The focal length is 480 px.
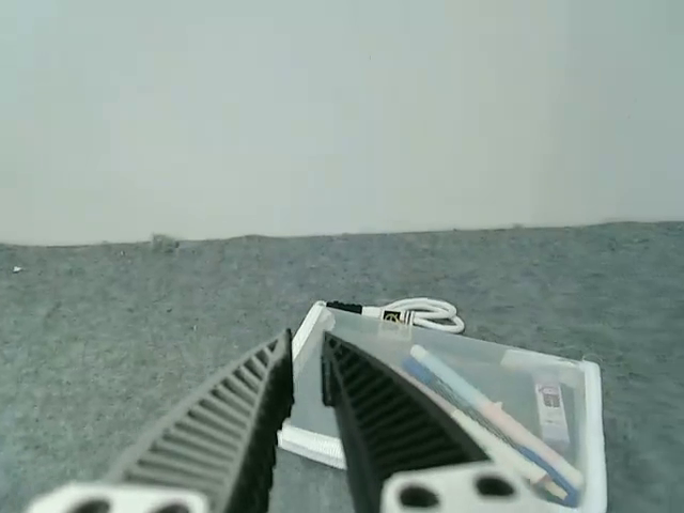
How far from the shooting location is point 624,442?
0.341 m

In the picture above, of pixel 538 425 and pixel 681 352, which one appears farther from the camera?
pixel 681 352

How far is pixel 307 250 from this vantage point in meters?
0.581

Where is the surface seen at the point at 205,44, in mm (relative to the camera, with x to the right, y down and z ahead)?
(-134, -211, 480)

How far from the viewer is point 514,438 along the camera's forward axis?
0.318 meters

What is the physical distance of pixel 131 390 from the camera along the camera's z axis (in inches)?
16.64

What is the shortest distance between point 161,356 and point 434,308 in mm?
259

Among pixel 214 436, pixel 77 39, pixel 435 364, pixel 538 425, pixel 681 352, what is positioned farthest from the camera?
pixel 77 39

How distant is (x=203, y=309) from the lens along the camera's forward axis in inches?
20.07

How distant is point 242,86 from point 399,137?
0.574 ft

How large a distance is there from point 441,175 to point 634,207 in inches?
8.99

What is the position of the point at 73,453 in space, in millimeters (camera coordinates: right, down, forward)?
(-203, 149, 367)

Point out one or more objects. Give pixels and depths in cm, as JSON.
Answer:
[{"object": "pouch", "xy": [593, 438], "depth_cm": 31.0}]

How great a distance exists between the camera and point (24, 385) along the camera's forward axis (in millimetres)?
435

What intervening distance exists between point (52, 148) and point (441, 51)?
0.446 metres

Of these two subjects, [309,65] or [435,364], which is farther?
[309,65]

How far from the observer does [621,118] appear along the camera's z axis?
1.669 feet

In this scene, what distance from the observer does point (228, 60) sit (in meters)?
0.486
